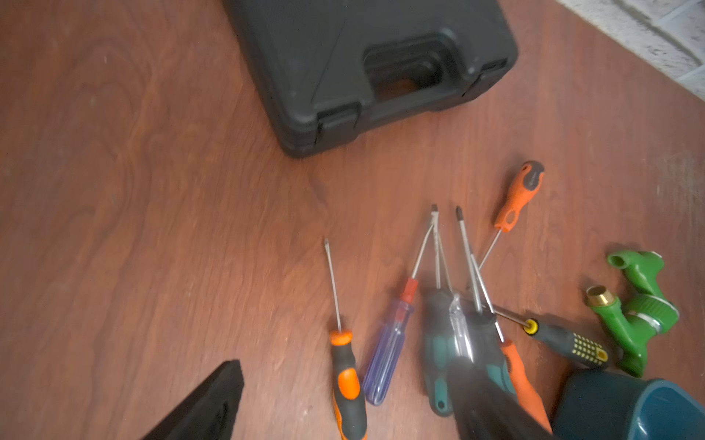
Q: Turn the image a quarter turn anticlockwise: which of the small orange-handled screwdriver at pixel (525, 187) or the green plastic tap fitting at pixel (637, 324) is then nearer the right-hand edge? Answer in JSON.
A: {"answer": "the green plastic tap fitting"}
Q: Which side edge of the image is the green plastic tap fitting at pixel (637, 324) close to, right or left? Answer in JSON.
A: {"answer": "right"}
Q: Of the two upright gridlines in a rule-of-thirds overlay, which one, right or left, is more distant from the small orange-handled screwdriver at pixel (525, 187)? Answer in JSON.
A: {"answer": "left"}
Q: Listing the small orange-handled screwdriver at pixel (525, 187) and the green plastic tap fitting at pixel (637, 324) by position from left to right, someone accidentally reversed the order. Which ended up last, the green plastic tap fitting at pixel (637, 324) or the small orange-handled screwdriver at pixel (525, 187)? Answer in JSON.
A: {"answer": "the small orange-handled screwdriver"}
